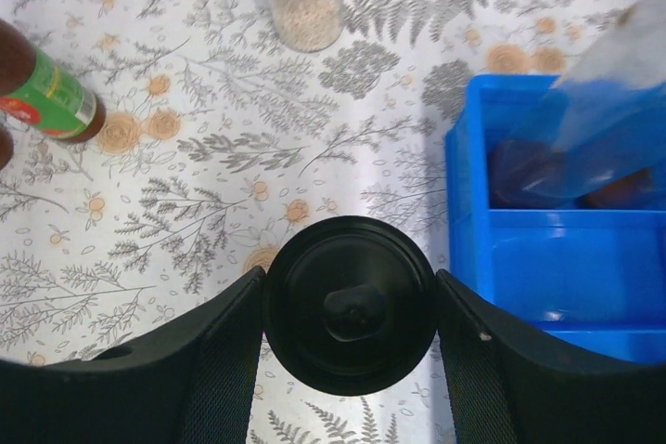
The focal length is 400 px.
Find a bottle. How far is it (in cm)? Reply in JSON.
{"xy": [14, 77], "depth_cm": 26.0}
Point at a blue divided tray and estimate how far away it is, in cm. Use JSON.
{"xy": [626, 280], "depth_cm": 32.9}
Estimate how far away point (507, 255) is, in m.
0.331
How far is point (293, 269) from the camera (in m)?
0.133
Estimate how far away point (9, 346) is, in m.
0.311
